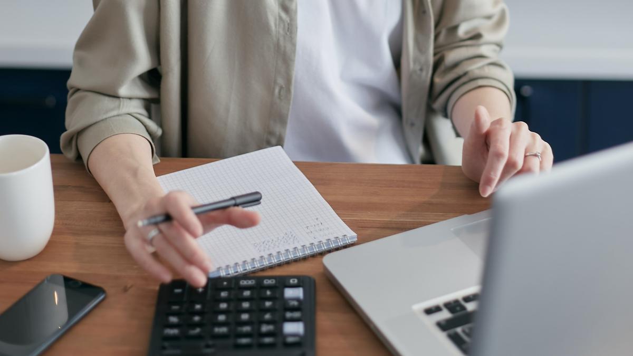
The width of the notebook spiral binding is 0.012 metres.
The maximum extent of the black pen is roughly 0.121 metres.
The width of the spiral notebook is 0.140 metres.
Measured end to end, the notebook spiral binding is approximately 0.142 metres.
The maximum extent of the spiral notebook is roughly 0.220 metres.
